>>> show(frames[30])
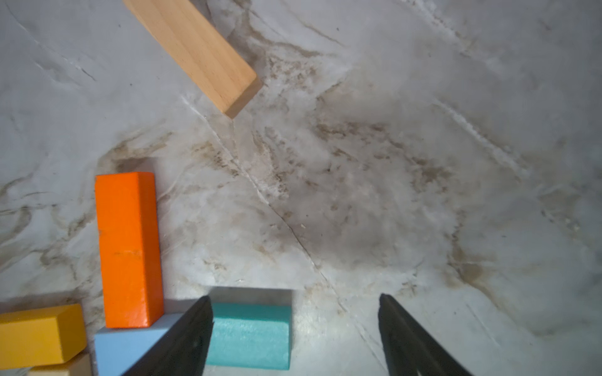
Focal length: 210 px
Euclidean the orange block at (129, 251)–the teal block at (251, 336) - 8.7 centimeters
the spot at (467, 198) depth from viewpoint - 12.7 centimeters
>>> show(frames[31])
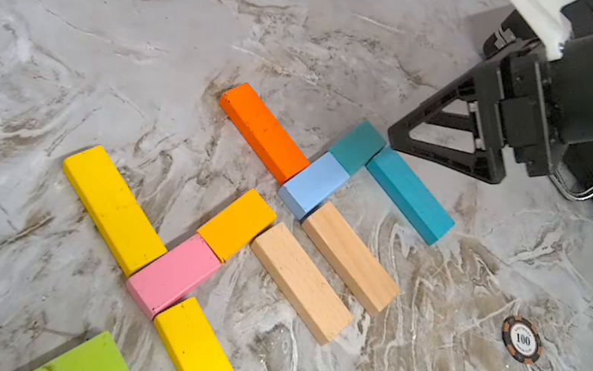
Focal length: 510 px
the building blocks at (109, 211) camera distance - 34.3 centimeters
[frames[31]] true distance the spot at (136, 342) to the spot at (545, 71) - 29.5 centimeters
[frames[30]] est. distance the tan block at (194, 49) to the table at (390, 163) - 13.2 centimeters
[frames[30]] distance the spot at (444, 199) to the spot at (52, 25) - 27.9 centimeters
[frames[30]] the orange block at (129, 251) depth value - 12.8 centimeters
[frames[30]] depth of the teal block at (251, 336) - 12.3 centimeters
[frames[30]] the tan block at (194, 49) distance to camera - 12.3 centimeters
